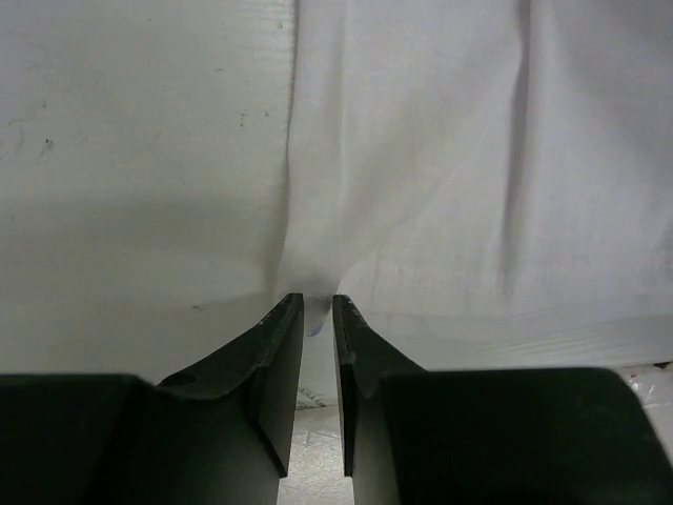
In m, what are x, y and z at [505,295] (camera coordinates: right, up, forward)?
(0.081, -0.017, 0.188)

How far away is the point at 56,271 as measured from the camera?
146 millimetres

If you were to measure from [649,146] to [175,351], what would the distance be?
0.22 meters

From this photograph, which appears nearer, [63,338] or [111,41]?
[111,41]

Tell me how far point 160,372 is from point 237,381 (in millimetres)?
109

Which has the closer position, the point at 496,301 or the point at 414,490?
the point at 414,490

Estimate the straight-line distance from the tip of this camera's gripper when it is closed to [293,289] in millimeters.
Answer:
17

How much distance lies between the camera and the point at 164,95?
137 mm

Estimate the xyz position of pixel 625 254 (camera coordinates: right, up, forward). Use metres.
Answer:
(0.143, 0.002, 0.196)

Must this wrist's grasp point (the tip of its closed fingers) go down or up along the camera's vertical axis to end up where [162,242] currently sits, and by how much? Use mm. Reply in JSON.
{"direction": "up", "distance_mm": 22}

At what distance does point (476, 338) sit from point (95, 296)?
0.535ft

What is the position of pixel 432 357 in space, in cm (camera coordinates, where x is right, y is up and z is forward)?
(4.8, -4.6, 19.0)

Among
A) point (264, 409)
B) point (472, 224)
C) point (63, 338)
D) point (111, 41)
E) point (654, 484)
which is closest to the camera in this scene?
point (654, 484)

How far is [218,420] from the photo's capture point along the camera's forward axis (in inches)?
1.81

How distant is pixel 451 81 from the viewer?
0.15 m

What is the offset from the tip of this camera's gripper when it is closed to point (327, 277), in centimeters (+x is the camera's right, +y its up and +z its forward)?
(0.4, 0.9, 1.5)

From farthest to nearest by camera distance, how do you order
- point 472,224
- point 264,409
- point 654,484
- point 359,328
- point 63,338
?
point 472,224, point 63,338, point 359,328, point 264,409, point 654,484

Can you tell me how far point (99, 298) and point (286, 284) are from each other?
7.0 cm

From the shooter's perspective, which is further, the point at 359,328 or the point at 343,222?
the point at 343,222

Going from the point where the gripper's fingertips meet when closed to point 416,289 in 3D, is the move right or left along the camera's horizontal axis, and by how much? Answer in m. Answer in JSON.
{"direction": "right", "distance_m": 0.043}

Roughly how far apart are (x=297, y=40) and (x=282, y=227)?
2.60 inches

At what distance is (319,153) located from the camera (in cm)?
15.3

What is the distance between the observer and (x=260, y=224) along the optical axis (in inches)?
6.13

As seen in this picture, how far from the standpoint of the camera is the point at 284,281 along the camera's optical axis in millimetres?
162

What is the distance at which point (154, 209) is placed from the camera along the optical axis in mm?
146

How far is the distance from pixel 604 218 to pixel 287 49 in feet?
0.52

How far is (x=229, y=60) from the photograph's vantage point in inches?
5.42
